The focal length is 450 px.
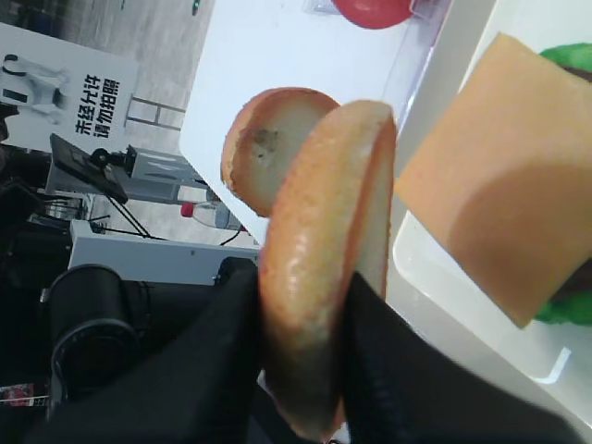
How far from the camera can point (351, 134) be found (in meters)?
0.106

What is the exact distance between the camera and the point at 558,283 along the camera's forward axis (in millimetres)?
157

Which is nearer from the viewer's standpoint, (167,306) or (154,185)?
(167,306)

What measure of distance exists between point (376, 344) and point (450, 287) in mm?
190

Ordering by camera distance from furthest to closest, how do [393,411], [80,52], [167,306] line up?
[80,52] > [167,306] > [393,411]

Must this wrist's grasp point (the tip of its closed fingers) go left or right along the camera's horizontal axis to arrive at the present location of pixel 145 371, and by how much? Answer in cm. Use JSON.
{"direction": "left", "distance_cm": 2.4}

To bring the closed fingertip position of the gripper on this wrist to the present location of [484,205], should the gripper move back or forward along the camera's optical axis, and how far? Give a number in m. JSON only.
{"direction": "forward", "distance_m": 0.060}

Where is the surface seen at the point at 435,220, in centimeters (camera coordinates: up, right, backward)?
(-0.6, 6.1, -20.1)

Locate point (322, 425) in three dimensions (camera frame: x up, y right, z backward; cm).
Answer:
(-5.0, 0.5, -10.4)

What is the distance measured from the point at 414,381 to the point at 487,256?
12.4 cm

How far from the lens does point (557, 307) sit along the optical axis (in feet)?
0.569

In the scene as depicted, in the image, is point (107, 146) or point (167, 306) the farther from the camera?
point (107, 146)

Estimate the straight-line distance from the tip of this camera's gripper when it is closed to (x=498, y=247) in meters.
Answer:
0.095

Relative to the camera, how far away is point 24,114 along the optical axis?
266.8 cm

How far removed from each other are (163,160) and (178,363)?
48.45 inches

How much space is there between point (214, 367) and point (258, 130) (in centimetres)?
22.3

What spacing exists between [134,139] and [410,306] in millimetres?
3374

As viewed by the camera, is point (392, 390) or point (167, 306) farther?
point (167, 306)

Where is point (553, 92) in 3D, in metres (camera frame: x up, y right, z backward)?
(0.043, 0.094, -0.168)

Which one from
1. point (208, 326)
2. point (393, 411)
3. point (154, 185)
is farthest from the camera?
point (154, 185)

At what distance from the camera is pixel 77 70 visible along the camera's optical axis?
2752 mm

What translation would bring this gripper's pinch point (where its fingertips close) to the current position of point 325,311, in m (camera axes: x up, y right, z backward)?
(0.004, 0.006, 0.030)

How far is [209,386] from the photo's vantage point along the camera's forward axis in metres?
0.067

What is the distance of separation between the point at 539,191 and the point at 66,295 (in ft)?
1.182

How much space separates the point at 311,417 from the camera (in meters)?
0.103

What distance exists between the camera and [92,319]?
1.128 feet

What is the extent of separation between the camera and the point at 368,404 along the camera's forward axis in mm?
80
